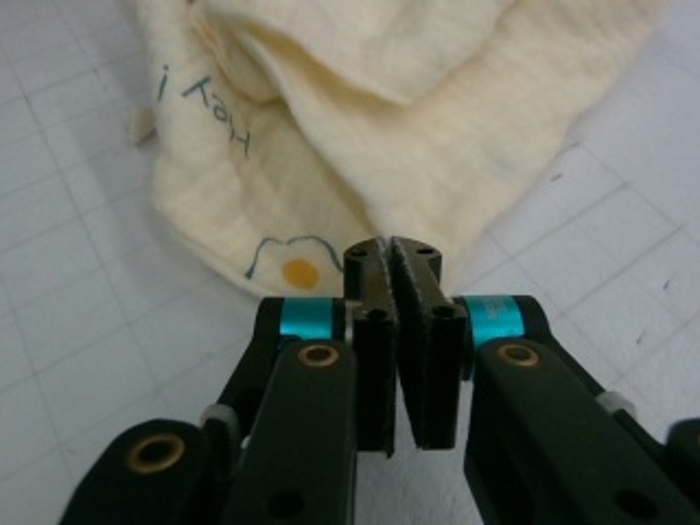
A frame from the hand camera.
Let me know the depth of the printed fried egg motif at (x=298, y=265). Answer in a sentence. The printed fried egg motif at (x=298, y=265) has a depth from the camera of 11 cm.
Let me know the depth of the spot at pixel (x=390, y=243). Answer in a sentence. The spot at pixel (x=390, y=243) has a depth from the camera of 11 cm.
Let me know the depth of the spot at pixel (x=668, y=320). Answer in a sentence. The spot at pixel (x=668, y=320) has a depth from the camera of 13 cm.
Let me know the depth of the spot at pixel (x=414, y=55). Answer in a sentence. The spot at pixel (x=414, y=55) has a depth from the camera of 16 cm.
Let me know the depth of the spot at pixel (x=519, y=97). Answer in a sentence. The spot at pixel (x=519, y=97) has a depth from the camera of 16 cm.
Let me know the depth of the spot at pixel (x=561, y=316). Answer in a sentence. The spot at pixel (x=561, y=316) has a depth from the camera of 12 cm.
